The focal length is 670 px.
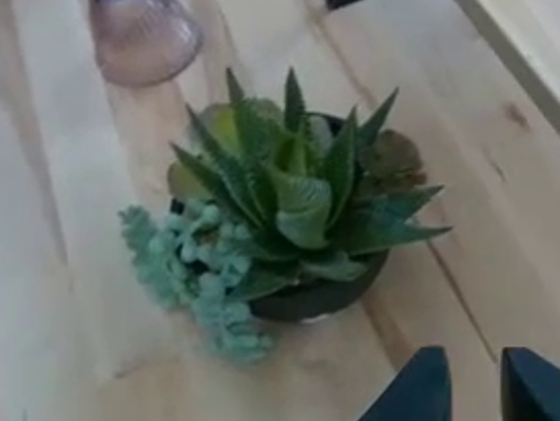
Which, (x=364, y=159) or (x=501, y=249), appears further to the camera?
(x=501, y=249)

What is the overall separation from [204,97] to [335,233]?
0.197m

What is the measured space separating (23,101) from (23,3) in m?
0.103

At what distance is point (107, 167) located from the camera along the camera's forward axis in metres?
0.420

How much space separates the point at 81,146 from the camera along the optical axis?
0.436 meters

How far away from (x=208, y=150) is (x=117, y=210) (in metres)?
0.161

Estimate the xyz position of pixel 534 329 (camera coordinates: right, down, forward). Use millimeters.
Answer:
(120, 56, 297)

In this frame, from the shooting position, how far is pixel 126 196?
0.404 metres

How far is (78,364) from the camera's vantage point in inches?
13.68

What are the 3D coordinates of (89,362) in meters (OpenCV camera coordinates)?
(-0.091, 0.075, 0.347)

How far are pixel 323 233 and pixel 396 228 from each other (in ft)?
0.096

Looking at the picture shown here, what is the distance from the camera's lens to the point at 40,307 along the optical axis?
1.224 feet

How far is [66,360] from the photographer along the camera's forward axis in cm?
35.0

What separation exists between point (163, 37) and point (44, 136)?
0.308ft

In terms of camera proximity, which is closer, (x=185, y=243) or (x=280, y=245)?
(x=280, y=245)

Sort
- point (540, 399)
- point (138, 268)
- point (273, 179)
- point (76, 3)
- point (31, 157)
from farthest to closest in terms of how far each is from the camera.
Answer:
point (76, 3) > point (31, 157) > point (138, 268) > point (273, 179) > point (540, 399)

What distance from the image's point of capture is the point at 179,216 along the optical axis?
294 mm

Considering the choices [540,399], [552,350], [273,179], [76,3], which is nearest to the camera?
[540,399]

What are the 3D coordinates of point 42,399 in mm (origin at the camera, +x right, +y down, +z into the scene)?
(-111, 91, 341)

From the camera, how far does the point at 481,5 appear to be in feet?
0.715

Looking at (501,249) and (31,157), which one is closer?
(501,249)

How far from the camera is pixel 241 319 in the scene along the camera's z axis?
27.8cm

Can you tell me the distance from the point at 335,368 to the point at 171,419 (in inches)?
3.09
